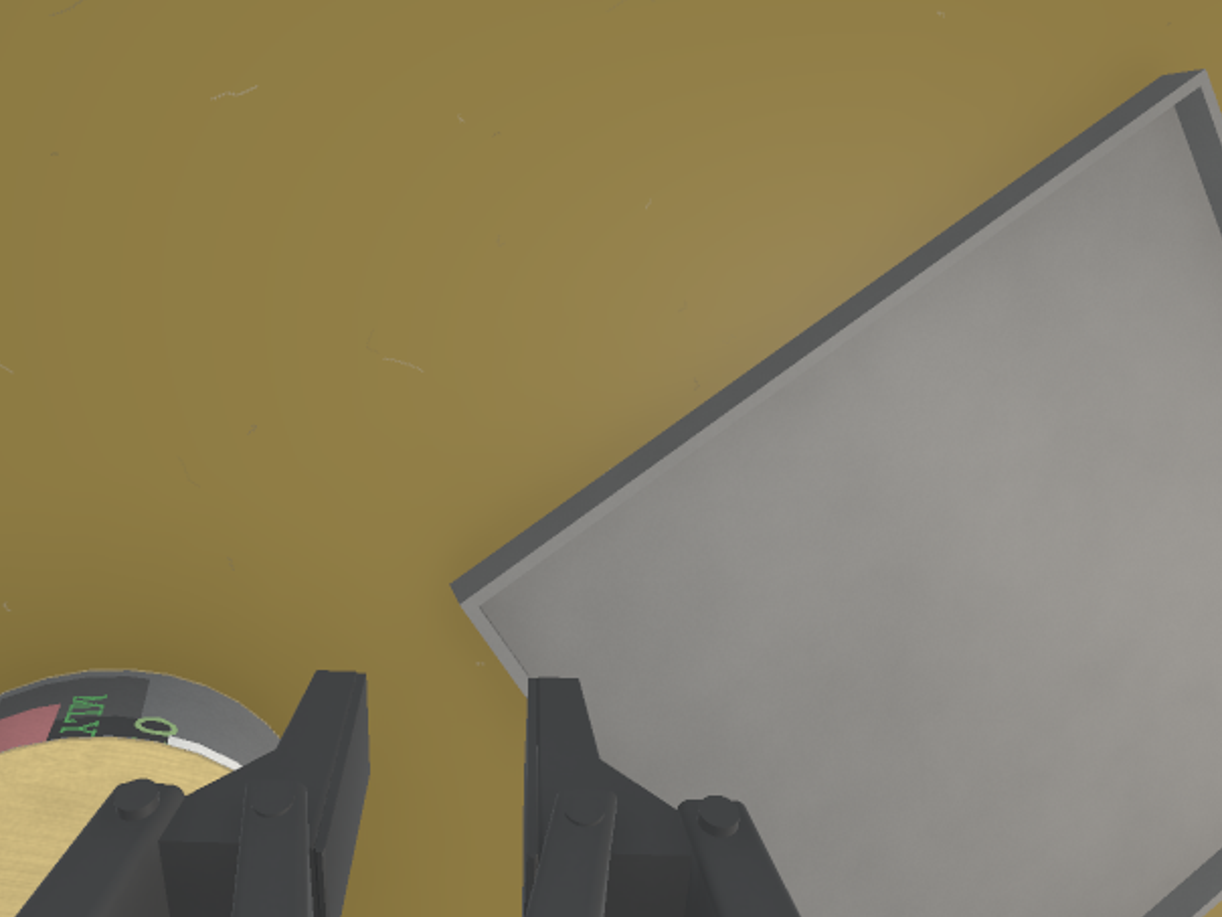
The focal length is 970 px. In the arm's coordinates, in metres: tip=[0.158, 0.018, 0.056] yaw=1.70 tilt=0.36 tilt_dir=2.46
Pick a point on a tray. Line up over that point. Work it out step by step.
Tray: pixel (957, 561)
Spot straight below the gripper: (384, 553)
Error right in the picture: about 0.141 m
Error up in the picture: about -0.009 m
Picture right, in the arm's axes = (cos(yaw), sin(yaw)) = (cos(1.70), sin(1.70)) = (-0.129, 0.992)
Picture up, in the arm's axes = (-sin(yaw), cos(yaw)) = (-0.992, -0.129)
Move = error right * picture right + error up * picture up = 0.141 * (-0.129, 0.992) + (-0.009) * (-0.992, -0.129) = (-0.009, 0.141) m
New position = tip + move = (0.158, 0.018) + (-0.009, 0.141) = (0.149, 0.159) m
Distance to move = sqrt((-0.009)^2 + 0.141^2) = 0.141 m
Already lined up (within 0.02 m)? 0.141 >= 0.02, so no
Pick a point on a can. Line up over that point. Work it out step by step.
Can: pixel (27, 792)
Spot straight below the gripper: (384, 553)
Error right in the picture: about -0.063 m
Error up in the picture: about -0.024 m
Picture right, in the arm's axes = (cos(yaw), sin(yaw)) = (cos(1.70), sin(1.70)) = (-0.129, 0.992)
Picture up, in the arm's axes = (-sin(yaw), cos(yaw)) = (-0.992, -0.129)
Move = error right * picture right + error up * picture up = -0.063 * (-0.129, 0.992) + (-0.024) * (-0.992, -0.129) = (0.032, -0.059) m
New position = tip + move = (0.158, 0.018) + (0.032, -0.059) = (0.190, -0.041) m
Distance to move = sqrt(0.032^2 + (-0.059)^2) = 0.067 m
Already lined up (within 0.02 m)? 0.067 >= 0.02, so no
